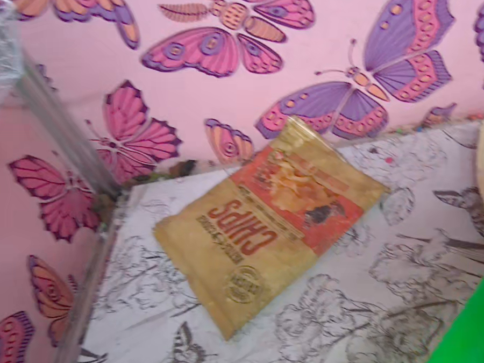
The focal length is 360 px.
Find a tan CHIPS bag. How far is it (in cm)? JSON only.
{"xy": [253, 233], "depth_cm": 49.4}
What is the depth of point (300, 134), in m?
0.581
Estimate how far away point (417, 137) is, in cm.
56.3
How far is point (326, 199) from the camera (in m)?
0.508
